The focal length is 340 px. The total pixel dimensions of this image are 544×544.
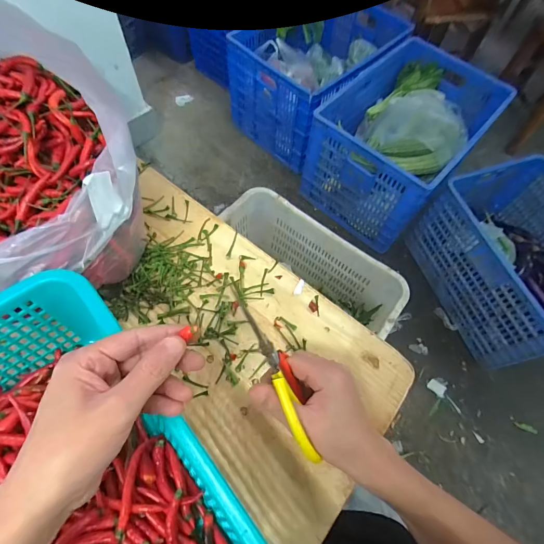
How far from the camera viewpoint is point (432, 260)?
129.0cm

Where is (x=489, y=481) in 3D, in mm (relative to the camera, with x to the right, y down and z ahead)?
(672, 646, 1038)

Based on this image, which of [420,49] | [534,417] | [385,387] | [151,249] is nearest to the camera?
[385,387]

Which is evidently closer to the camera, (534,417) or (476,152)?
(534,417)

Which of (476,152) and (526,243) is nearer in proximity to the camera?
(526,243)

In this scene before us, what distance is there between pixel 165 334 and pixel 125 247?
0.617 feet

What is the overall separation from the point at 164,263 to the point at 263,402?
24.4cm

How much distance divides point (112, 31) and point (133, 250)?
120.8 cm

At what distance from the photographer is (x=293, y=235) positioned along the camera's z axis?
1171mm

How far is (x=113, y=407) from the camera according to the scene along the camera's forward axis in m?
0.22

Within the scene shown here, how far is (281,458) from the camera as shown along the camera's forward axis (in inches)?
14.42

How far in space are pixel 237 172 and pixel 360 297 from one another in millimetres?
772

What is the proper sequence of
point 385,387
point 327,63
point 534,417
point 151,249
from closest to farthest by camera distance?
point 385,387 → point 151,249 → point 534,417 → point 327,63

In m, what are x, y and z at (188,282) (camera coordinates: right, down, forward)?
(-0.112, 0.014, 0.452)

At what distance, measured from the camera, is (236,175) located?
59.00 inches

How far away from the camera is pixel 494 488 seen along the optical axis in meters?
1.03

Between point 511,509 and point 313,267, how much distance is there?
943 mm

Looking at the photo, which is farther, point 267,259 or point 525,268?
point 525,268

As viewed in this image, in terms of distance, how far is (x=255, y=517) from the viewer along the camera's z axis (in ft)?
1.12

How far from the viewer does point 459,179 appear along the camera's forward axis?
4.100ft

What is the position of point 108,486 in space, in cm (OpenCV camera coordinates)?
(-16.1, 21.2, 33.3)

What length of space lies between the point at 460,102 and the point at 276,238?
40.13 inches

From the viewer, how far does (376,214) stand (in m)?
1.27
